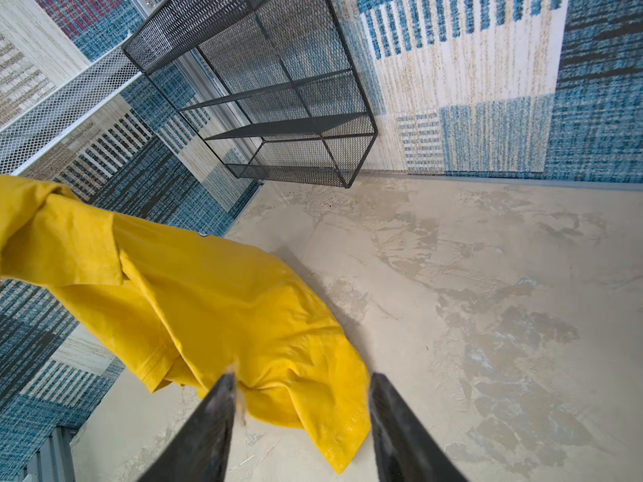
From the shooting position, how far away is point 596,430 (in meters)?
0.246

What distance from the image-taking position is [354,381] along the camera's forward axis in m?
0.326

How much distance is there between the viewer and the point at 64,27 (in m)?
0.441

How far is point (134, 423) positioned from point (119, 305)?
1.137ft

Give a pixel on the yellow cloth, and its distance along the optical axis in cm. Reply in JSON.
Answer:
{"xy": [213, 308], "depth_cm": 29.0}

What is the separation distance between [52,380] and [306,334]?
0.575 metres

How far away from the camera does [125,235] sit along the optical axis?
22.5 cm

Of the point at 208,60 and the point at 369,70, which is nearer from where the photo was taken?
the point at 369,70

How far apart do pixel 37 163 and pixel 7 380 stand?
381 mm

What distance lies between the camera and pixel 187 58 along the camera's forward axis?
1.869 ft

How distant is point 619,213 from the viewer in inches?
13.10

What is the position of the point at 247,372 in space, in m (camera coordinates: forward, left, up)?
(0.309, 0.087, -0.142)

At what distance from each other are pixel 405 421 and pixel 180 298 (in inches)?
9.54

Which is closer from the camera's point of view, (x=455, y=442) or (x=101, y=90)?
(x=455, y=442)

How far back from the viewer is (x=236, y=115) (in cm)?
64.6

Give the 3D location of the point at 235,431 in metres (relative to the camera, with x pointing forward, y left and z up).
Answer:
(0.372, 0.121, -0.249)

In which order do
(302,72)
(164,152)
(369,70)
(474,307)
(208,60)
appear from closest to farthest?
(474,307) < (369,70) < (302,72) < (208,60) < (164,152)

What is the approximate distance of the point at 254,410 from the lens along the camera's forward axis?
0.302m
